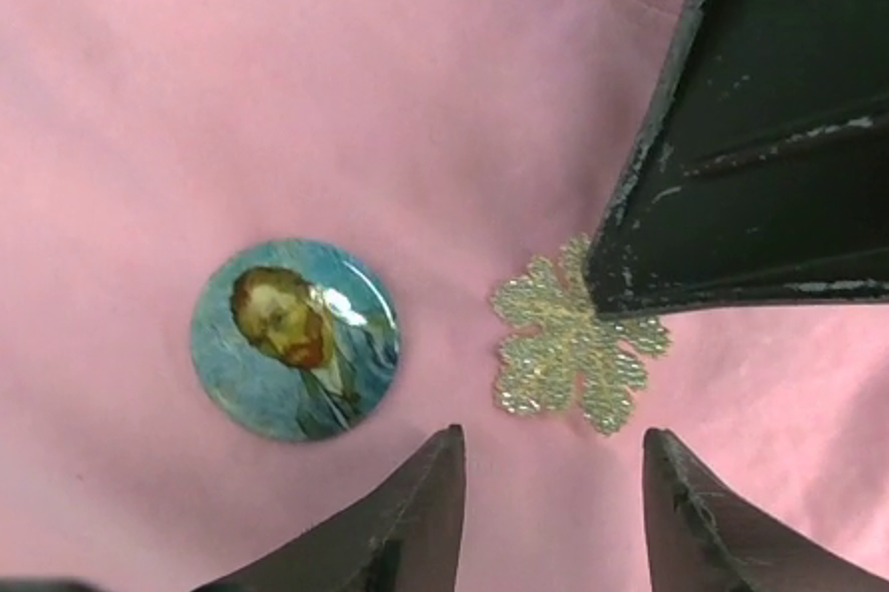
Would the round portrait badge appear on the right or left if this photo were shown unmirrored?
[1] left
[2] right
1
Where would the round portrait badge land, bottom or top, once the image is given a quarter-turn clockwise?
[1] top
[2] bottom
1
